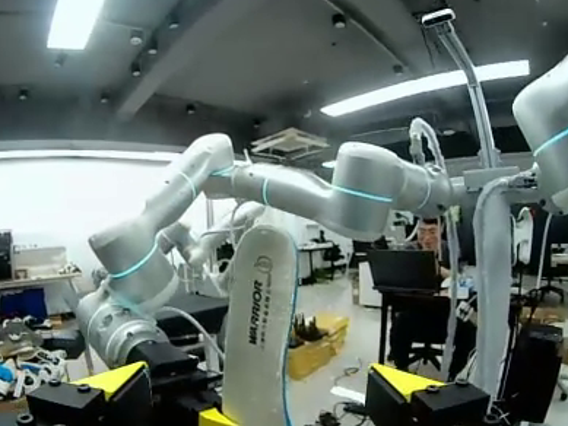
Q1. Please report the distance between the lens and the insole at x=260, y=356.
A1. About 8.5 inches from the camera.

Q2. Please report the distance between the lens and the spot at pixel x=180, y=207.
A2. About 20.6 inches from the camera.

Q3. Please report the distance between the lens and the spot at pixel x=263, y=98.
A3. About 192.4 inches from the camera.

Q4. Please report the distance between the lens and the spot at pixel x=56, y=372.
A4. About 34.4 inches from the camera.

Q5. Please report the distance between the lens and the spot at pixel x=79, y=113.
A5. About 144.1 inches from the camera.

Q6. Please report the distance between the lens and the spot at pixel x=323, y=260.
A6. About 267.0 inches from the camera.

